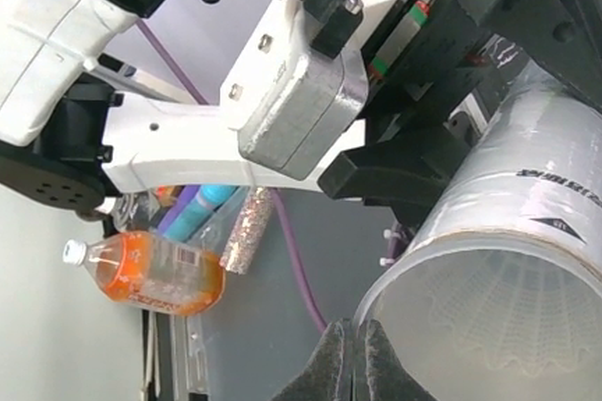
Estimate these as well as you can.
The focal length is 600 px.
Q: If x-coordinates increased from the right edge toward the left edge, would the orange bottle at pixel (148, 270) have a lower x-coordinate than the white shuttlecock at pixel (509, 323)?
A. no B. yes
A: A. no
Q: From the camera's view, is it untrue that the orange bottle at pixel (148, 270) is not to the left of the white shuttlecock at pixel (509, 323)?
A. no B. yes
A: B. yes
